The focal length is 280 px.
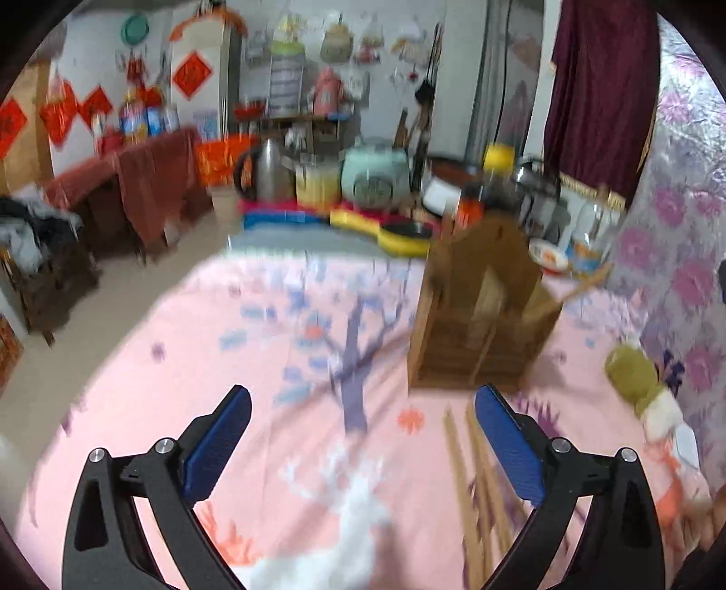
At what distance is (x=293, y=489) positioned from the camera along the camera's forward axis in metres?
0.200

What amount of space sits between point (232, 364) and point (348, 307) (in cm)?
19.0

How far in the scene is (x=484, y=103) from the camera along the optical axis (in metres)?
1.547

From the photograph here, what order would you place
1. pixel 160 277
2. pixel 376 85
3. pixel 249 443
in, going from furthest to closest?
1. pixel 376 85
2. pixel 160 277
3. pixel 249 443

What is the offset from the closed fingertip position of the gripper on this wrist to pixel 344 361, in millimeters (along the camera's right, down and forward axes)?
(-24, 28, 200)

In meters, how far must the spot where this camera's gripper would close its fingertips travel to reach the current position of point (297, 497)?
0.152

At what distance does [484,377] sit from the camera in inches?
11.52

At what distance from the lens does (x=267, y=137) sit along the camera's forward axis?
5.396 ft

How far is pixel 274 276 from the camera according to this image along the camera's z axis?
0.473m

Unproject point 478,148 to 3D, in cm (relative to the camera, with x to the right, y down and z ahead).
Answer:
(89.8, -126.2, 179.6)

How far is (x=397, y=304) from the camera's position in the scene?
0.441 meters

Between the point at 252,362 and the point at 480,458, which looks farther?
the point at 252,362

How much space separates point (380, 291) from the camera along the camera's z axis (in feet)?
1.529

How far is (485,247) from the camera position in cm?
27.1

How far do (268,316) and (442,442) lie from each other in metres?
0.287

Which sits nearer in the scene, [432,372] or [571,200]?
[432,372]

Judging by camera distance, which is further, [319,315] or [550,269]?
[550,269]

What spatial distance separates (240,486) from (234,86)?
101.85 inches

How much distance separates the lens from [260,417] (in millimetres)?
255

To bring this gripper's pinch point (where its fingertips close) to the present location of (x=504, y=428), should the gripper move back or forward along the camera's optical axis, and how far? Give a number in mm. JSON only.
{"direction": "back", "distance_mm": 47}

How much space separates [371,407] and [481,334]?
136 mm

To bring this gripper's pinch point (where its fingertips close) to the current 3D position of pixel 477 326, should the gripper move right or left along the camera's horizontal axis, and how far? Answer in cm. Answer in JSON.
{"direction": "right", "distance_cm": 10.9}

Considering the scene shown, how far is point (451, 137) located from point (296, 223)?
5.501 feet

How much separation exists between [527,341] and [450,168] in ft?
2.013

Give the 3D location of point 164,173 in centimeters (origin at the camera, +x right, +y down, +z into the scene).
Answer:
(-119.8, -81.2, 120.1)

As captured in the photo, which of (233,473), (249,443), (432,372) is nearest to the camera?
(233,473)

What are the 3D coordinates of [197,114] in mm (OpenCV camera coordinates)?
(-1310, -1526, 1488)
